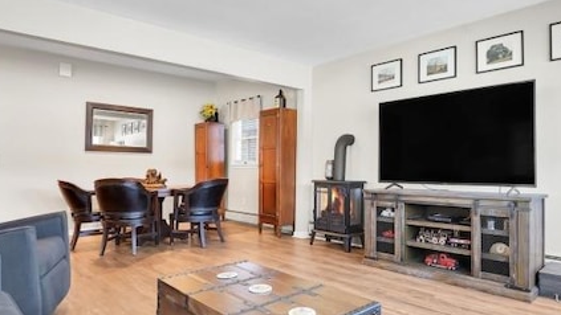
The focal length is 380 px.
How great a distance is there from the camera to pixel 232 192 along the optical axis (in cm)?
697

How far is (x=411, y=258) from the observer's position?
357cm

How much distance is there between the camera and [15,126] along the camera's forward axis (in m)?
5.44

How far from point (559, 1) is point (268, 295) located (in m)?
3.39

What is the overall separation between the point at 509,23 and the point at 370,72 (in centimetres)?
160

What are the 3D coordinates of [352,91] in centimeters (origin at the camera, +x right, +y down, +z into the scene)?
(92, -82, 479)

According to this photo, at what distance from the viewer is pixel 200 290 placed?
5.16ft

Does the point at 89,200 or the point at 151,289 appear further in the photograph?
the point at 89,200

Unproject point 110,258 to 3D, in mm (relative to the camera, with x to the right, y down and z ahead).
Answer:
(-1741, 1066, 4169)

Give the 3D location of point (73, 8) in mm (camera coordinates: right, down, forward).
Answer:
(-1762, -1282, 3598)

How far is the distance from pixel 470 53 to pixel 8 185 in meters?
5.83

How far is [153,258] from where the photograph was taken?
13.5ft

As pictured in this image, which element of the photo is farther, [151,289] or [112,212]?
[112,212]

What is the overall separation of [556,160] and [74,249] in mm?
5055

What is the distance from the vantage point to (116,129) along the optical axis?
6.23 meters

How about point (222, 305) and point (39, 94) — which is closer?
point (222, 305)

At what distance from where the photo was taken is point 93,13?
3692 millimetres

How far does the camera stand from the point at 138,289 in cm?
312

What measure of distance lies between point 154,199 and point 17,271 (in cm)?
277

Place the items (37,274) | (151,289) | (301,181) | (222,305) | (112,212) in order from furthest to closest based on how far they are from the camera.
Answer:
(301,181) → (112,212) → (151,289) → (37,274) → (222,305)

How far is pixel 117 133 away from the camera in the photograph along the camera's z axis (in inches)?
246

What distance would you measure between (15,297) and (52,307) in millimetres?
397

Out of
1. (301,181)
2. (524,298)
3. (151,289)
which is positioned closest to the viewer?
(524,298)
